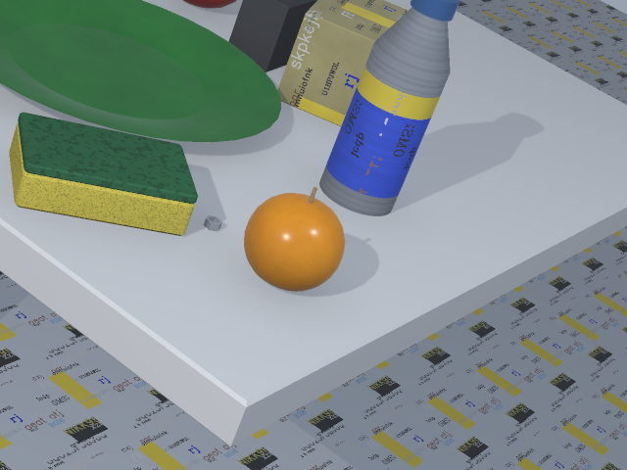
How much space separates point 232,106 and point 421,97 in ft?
0.532

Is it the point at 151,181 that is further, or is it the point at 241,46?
the point at 241,46

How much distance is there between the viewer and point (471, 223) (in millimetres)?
998

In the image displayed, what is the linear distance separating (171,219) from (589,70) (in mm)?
3889

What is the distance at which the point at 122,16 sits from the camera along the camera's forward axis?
3.559 ft

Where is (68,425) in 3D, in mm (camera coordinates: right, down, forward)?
(-359, 279, 2020)

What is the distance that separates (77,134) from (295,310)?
0.172 m

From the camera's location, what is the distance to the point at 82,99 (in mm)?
944

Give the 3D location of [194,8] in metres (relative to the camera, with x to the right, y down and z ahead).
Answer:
(-0.103, -0.196, 1.190)

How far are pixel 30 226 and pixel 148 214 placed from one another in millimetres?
72

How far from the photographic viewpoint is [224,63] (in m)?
1.068

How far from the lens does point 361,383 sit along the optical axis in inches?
94.34

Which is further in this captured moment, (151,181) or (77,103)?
(77,103)

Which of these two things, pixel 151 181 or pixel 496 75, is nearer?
pixel 151 181

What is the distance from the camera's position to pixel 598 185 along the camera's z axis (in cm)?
115.5

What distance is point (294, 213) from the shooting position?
79.2 centimetres

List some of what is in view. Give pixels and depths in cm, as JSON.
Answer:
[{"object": "box", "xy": [333, 54], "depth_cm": 105.0}, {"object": "sponge", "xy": [101, 175], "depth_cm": 80.0}]

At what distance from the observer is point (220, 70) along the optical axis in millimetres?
1057
